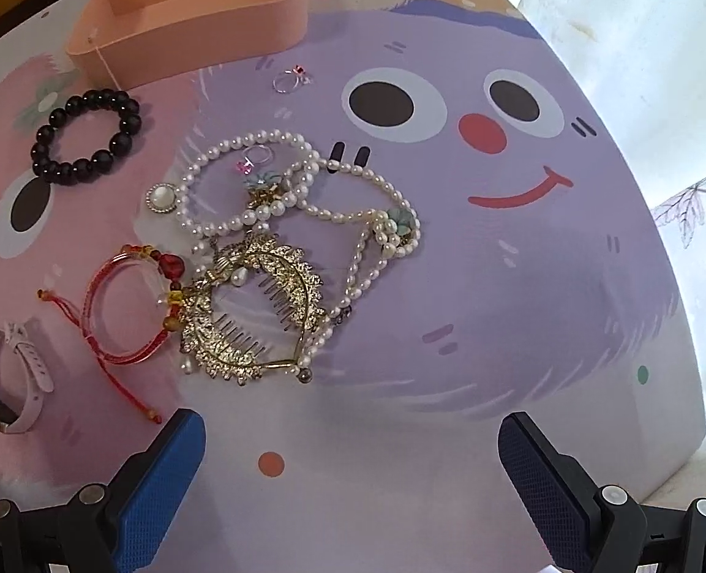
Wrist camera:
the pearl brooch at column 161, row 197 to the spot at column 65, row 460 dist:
17 centimeters
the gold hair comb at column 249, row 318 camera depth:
20 centimeters
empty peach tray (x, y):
column 211, row 38
